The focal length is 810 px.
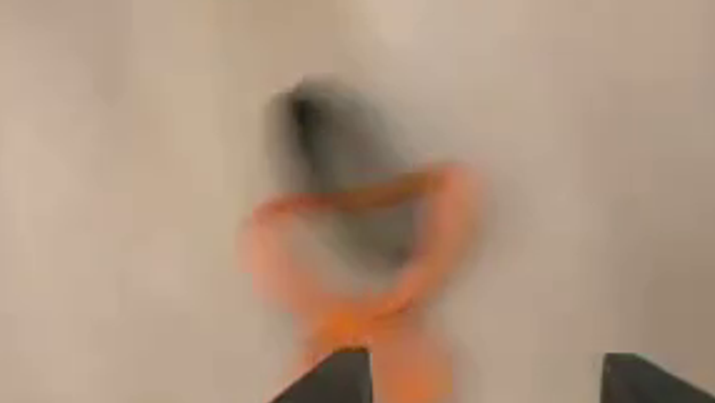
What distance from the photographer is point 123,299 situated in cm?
26.5

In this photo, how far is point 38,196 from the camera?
28.1 centimetres

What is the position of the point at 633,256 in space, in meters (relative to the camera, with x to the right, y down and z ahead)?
(0.070, 0.014, 0.201)

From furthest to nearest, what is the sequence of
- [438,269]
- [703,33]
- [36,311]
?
[36,311] → [438,269] → [703,33]

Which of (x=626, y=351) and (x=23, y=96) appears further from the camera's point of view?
(x=23, y=96)

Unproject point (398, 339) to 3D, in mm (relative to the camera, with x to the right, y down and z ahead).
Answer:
(12, 38, 223)

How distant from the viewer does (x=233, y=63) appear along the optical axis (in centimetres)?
25.4

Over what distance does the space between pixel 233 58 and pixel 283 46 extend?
1.7 centimetres

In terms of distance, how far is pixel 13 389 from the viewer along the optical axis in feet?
0.921

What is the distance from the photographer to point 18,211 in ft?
0.933

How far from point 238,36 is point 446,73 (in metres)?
0.068

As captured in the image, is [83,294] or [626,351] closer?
[626,351]

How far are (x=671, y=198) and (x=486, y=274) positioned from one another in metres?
0.052

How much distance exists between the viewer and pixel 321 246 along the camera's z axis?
237mm

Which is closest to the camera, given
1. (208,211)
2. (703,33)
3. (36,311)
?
(703,33)

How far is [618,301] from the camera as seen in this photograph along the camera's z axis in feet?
0.663

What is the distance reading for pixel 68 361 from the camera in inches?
10.71

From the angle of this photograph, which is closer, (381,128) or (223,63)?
(381,128)

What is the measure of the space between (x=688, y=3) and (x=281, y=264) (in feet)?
0.434

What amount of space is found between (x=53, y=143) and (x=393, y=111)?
122mm

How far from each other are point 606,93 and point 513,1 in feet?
0.118

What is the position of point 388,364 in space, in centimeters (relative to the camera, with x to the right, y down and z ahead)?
(0.9, 4.5, 22.3)

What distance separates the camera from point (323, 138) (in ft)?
0.785
